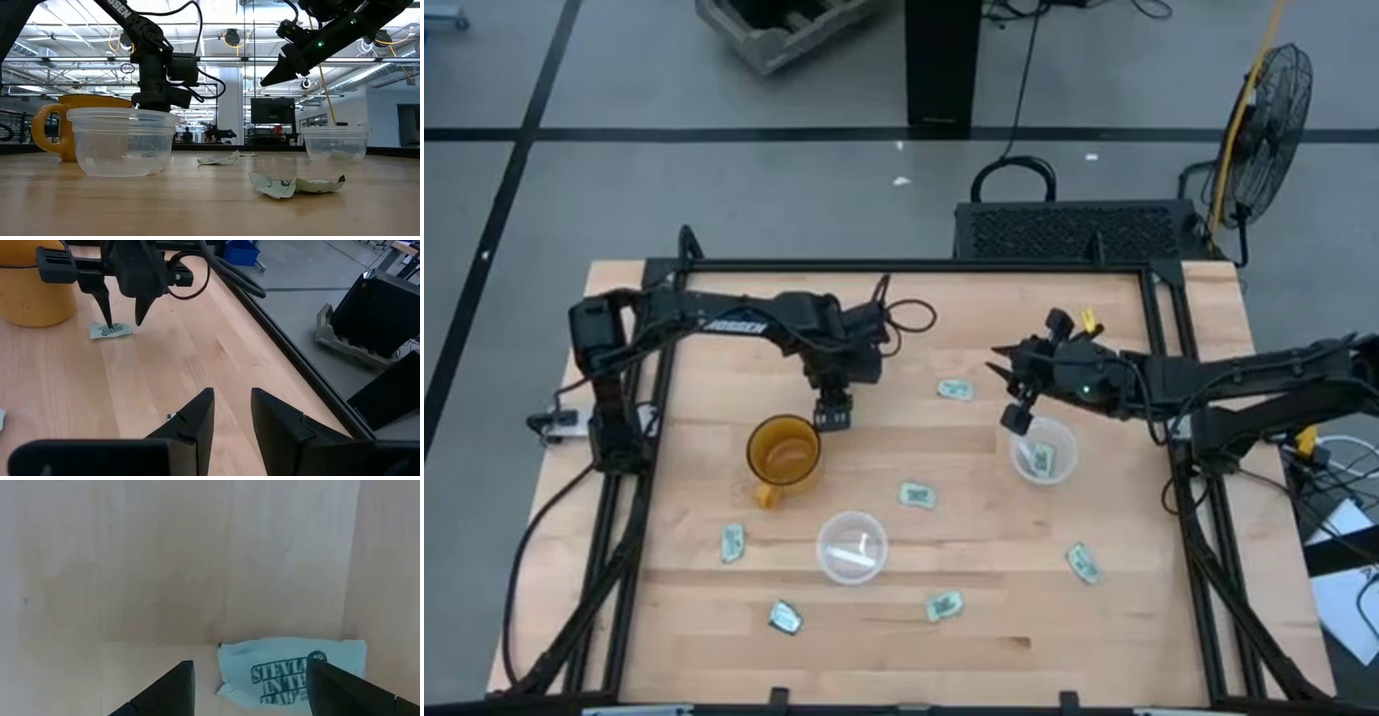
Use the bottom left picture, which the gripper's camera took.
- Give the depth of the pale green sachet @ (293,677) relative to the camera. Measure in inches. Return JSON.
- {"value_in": 4.5}
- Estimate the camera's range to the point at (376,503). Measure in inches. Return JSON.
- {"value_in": 4.3}
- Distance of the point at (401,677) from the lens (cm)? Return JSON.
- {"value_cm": 11.9}
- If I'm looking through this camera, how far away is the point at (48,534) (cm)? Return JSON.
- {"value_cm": 10.5}
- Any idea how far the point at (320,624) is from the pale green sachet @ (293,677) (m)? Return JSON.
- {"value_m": 0.022}
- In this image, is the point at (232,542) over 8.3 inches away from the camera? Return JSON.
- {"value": false}
